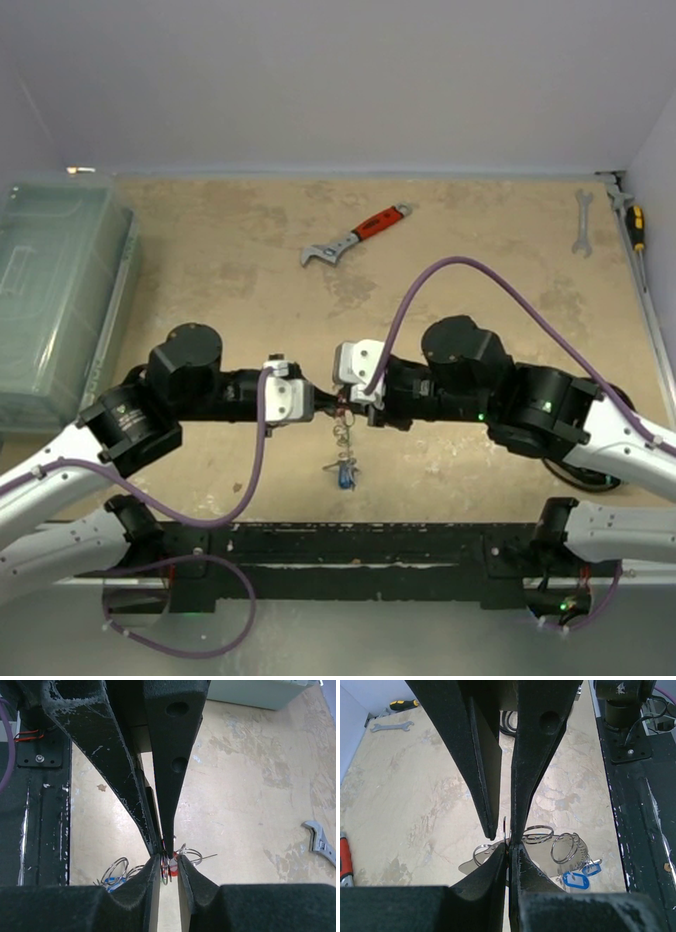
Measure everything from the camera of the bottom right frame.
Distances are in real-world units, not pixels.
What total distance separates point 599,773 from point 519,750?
0.365 metres

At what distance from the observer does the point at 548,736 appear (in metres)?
0.083

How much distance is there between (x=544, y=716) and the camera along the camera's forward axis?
0.079m

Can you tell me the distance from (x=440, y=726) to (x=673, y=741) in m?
0.445

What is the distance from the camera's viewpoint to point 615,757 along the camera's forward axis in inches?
15.92

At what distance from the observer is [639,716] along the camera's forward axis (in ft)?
1.288

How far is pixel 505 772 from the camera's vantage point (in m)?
0.488

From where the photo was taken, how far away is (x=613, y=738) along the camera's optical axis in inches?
16.65

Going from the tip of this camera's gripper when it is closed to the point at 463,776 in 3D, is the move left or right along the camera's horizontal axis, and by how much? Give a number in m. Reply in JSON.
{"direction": "left", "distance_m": 0.022}

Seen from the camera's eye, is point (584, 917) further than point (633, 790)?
No

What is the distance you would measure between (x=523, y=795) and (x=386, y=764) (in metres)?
0.647

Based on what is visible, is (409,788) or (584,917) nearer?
(584,917)

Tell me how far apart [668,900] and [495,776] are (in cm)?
31.3

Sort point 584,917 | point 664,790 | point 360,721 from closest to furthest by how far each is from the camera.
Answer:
point 584,917 → point 664,790 → point 360,721

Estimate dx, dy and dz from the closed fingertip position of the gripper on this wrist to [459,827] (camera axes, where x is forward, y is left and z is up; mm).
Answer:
(316, 100, -19)

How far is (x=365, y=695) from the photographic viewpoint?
77.7cm

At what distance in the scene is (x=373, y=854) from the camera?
51.2 centimetres

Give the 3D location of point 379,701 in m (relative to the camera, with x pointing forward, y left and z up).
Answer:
(0.795, 0.436, 0.354)

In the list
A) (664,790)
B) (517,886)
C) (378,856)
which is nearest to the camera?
(517,886)

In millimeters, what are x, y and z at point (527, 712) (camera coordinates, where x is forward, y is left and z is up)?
(77, -7, 32)

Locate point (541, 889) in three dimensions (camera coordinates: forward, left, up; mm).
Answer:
(75, -11, -28)

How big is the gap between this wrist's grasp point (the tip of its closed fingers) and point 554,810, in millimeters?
274

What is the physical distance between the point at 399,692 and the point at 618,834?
2.572 ft

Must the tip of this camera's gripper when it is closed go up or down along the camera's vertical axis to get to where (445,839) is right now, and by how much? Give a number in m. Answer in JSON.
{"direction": "down", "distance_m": 0.042}

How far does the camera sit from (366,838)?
54.2 centimetres

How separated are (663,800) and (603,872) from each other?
0.503 feet

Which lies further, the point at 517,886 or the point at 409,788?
the point at 409,788
